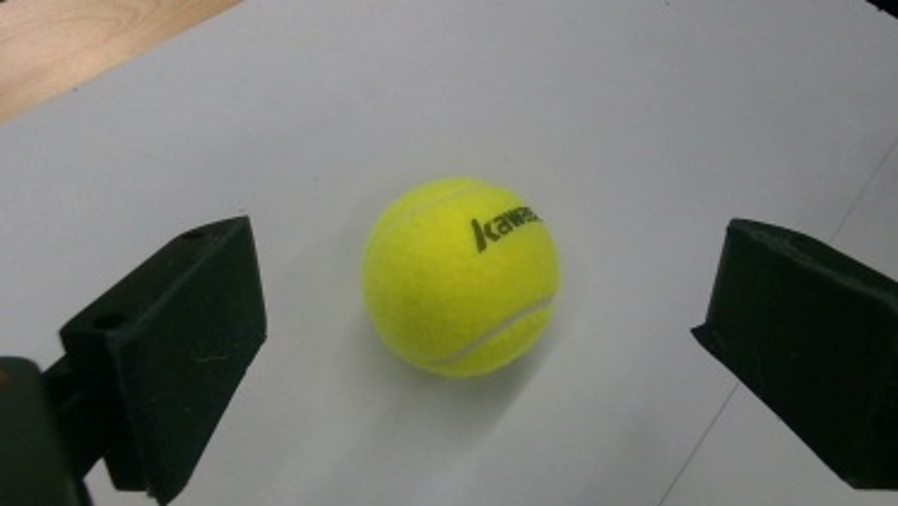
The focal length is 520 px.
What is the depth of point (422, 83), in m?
0.261
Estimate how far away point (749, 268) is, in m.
0.086
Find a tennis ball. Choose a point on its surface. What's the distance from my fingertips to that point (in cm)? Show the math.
Where the fingertips would meet: at (475, 266), depth ~ 10.8 cm
Tennis ball: at (461, 263), depth ~ 14.7 cm
Ahead = object depth - fingertip depth = 14.7 - 10.8 = 3.9 cm
Right of the fingertips ~ -0.2 cm
Down from the fingertips ~ -0.3 cm
Distance = sqrt(ahead**2 + right**2 + down**2) = sqrt(3.9**2 + (-0.2)**2 + (-0.3)**2) = 3.9 cm
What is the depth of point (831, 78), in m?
0.302
